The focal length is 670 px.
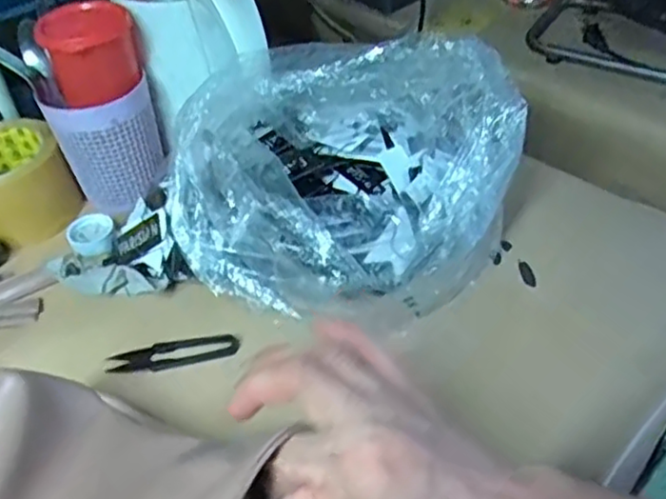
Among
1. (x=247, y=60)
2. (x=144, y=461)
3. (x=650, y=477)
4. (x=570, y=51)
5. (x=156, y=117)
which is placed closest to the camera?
(x=144, y=461)

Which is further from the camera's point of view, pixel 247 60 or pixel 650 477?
pixel 247 60

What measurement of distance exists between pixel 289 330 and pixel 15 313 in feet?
0.771

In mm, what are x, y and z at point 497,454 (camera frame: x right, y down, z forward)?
(80, 101, 329)

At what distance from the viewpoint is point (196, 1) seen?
1.867 ft

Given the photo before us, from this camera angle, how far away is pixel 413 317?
0.525m

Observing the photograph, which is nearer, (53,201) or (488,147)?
(488,147)

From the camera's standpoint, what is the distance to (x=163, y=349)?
0.522 metres

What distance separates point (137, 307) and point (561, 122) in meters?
0.550

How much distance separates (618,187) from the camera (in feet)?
2.672

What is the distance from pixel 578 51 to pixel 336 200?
43.0 cm

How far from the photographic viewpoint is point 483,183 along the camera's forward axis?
0.513 m

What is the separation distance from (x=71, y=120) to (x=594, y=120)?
563mm

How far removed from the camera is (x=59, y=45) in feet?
1.817

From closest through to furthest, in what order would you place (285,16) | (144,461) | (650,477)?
(144,461) → (650,477) → (285,16)

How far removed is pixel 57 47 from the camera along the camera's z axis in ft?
1.818

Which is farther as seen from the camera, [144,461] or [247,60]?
[247,60]

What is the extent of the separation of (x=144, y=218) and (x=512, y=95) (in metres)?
0.317

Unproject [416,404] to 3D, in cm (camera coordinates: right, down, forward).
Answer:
(3.9, 7.2, 31.2)

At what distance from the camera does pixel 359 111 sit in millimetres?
591

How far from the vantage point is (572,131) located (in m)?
0.815

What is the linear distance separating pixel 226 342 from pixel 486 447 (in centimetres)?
24.7

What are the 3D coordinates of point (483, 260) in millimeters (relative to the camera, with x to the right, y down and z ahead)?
(121, 9, 538)
